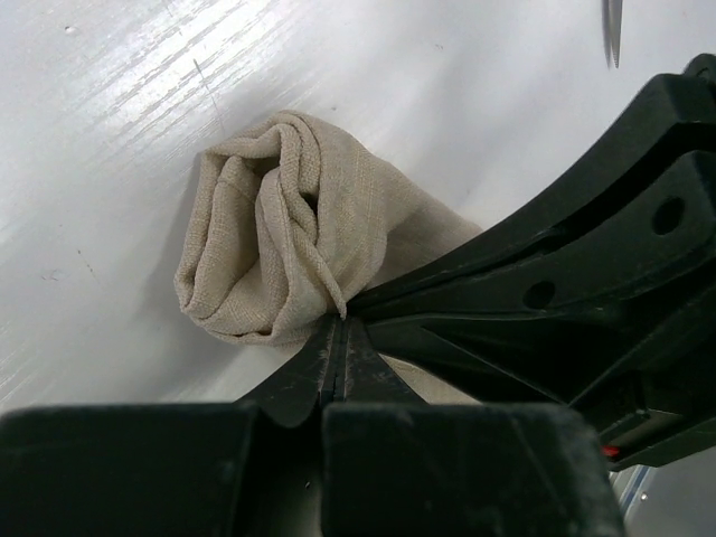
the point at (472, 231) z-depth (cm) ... 20
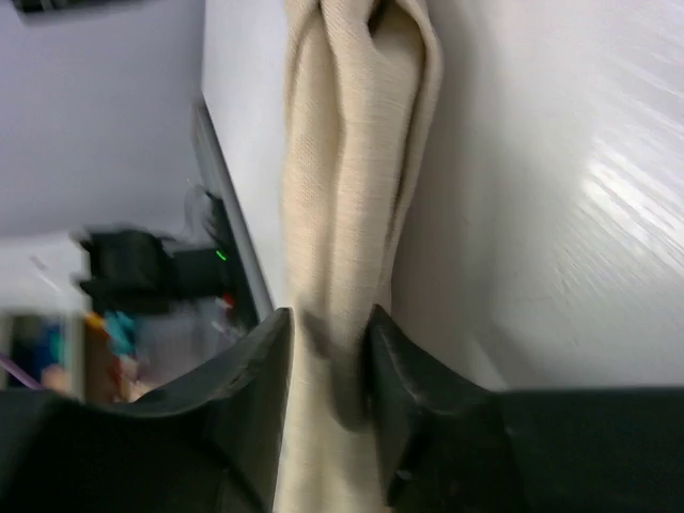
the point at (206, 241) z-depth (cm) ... 51
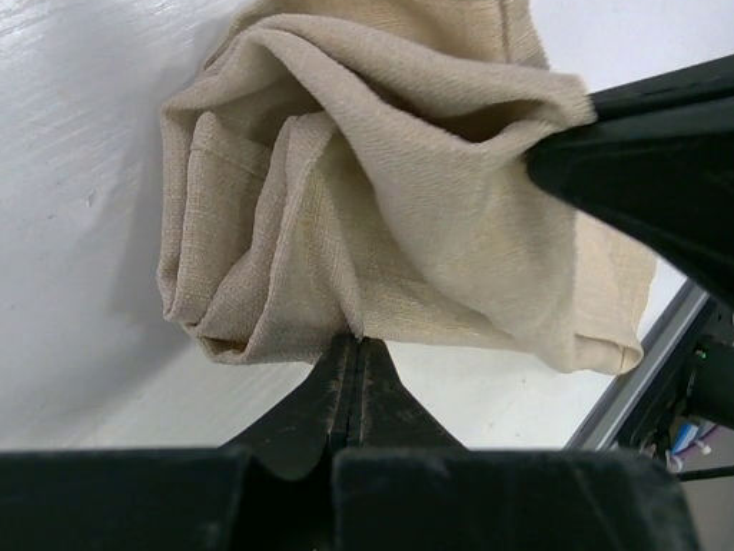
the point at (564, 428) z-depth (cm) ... 34
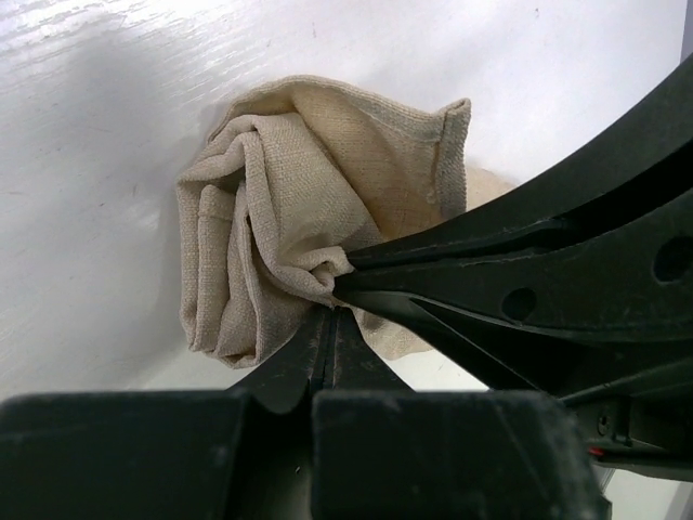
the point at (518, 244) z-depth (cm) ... 10
